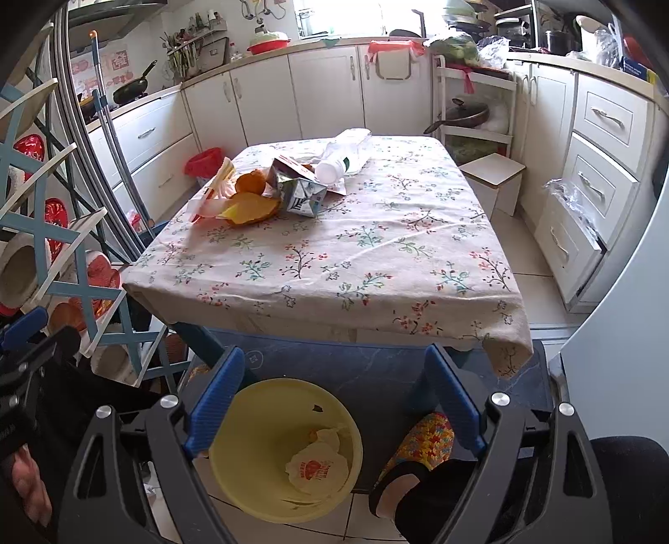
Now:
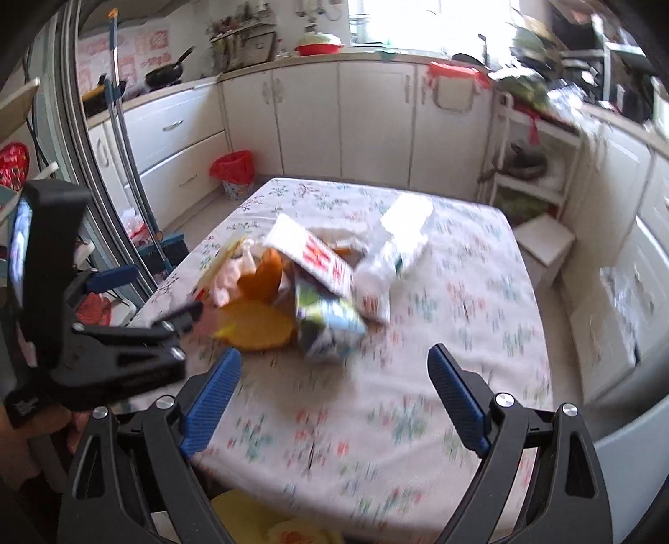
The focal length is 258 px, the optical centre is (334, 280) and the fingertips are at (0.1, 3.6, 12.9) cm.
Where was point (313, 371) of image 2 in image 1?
[295, 224]
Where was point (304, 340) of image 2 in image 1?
[285, 198]
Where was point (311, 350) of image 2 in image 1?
[290, 203]
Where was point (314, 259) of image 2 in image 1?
[286, 159]
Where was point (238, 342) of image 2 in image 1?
[238, 220]
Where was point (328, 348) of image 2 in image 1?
[302, 202]
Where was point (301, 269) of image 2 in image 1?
[278, 166]
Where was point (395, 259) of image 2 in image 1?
[342, 157]
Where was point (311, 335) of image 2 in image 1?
[290, 192]
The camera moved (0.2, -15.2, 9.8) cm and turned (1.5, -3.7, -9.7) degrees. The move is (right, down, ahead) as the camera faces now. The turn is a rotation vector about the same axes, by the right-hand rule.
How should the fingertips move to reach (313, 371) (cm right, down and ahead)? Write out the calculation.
Same point in image 1: (295, 224)
Lens distortion: small
Without the rotation = (295, 224) rotated by (-1.5, 3.7, 9.7) degrees = (321, 227)
Shift in y = 227 - 371 = -144 px
Pixels from centre = 227 - 280 = -53 px
Depth = (focal length * move down - pixels from centre * move ahead) / shift = (258 * (-15.2) - (-53) * 9.8) / (-144) = (-3921.6 - (-519.4)) / (-144) = -3402.2 / (-144) = 23.6 cm
Right of the camera ≈ -1.9 cm
Down from the camera ≈ 8.7 cm
From the fingertips = (right, down, depth) - fingertips = (-1.9, 8.7, 23.6) - (0.1, 3.6, 12.9) = (-2.0, 5.1, 10.7) cm
If I closed now, would that point be between the fingertips? no
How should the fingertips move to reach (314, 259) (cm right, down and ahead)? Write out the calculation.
Same point in image 1: (286, 159)
Lens distortion: too large to triangulate
Estimated depth ≈ 24.6 cm
Right of the camera = (x - centre x) * depth / focal length = (314 - 334) * 24.6 / 258 = -1.9 cm
Down from the camera = (y - centre y) * depth / focal length = (259 - 280) * 24.6 / 258 = -2.0 cm
From the fingertips = (right, down, depth) - fingertips = (-1.9, -2.0, 24.6) - (0.1, 3.6, 12.9) = (-2.0, -5.6, 11.7) cm
If I closed now, would that point be between the fingertips? no
